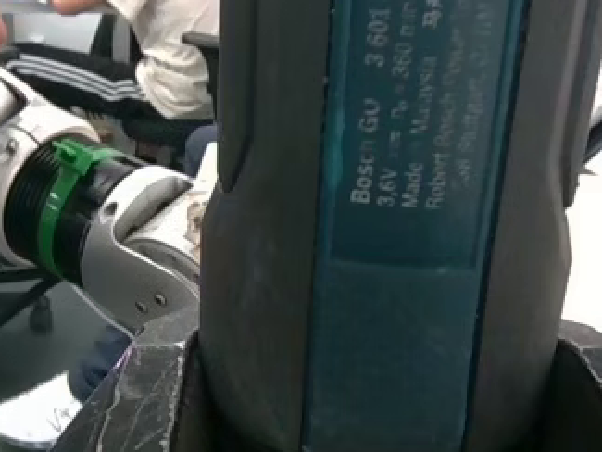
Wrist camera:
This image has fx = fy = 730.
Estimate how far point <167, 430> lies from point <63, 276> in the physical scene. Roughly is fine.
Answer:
9 inches.
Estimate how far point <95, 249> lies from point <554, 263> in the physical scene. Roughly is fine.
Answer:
9 inches.
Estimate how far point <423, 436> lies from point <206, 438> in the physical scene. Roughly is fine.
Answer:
1 inch.
